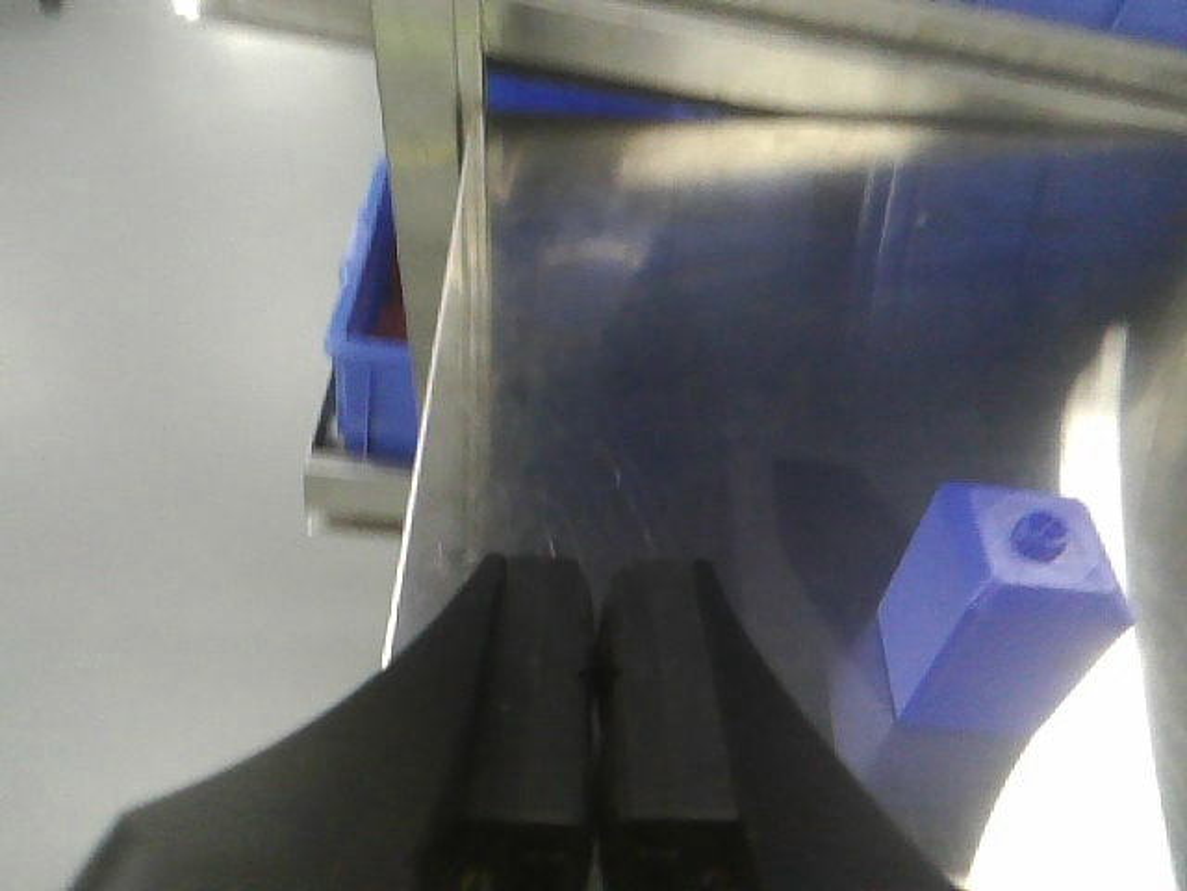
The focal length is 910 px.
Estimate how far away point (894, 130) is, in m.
0.586
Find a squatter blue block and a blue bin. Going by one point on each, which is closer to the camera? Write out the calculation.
Squatter blue block: pixel (1004, 602), depth ≈ 24.8 cm
Blue bin: pixel (373, 366), depth ≈ 83.0 cm
Compare the depths: 24.8 < 83.0
Closer: squatter blue block
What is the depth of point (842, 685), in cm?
30.5
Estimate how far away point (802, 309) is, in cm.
44.9
